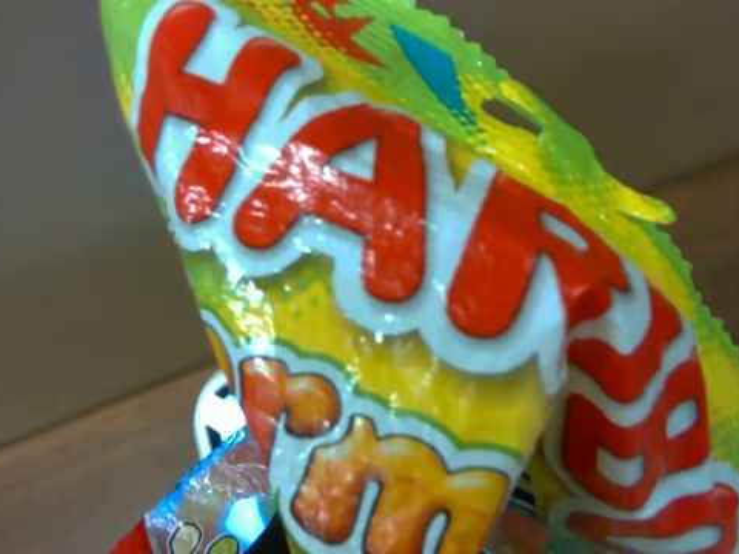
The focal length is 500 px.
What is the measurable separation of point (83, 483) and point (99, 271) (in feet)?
0.563

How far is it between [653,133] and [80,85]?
262mm

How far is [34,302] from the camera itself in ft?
0.818

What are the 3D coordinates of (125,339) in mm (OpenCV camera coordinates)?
(-144, 37, 294)

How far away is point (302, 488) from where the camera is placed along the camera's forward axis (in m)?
0.057

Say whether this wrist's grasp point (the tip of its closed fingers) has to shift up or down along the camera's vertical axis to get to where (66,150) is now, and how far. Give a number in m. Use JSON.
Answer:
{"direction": "up", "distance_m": 0.083}

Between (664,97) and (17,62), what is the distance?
0.268m

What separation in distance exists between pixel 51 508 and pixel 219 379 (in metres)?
0.200

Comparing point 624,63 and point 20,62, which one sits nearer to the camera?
point 20,62

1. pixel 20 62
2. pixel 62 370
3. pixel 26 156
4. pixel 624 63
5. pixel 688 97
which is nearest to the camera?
pixel 20 62

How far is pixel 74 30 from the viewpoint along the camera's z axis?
155 mm

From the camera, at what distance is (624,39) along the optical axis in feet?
0.677

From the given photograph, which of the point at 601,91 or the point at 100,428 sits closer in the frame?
the point at 601,91

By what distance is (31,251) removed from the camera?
22.2 cm

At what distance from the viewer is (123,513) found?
0.306 metres

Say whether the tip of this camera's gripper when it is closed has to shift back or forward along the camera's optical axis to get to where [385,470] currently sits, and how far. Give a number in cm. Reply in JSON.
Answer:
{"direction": "back", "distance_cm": 4.0}

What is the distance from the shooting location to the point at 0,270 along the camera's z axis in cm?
22.7

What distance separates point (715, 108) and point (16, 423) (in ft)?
1.545

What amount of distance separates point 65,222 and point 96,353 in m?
0.113

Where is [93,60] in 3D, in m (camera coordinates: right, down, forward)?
(-0.091, -0.072, 0.163)

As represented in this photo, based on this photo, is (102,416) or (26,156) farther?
(102,416)

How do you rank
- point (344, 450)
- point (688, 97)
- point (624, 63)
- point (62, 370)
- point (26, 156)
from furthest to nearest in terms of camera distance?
point (62, 370), point (688, 97), point (624, 63), point (26, 156), point (344, 450)

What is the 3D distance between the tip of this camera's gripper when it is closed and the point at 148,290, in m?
0.206

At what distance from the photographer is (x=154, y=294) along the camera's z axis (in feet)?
0.879

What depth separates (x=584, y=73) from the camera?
0.216 meters

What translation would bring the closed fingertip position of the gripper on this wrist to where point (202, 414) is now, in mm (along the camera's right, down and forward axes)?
(-75, 28, 130)

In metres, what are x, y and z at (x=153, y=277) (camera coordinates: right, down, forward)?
(-0.111, 0.000, 0.256)
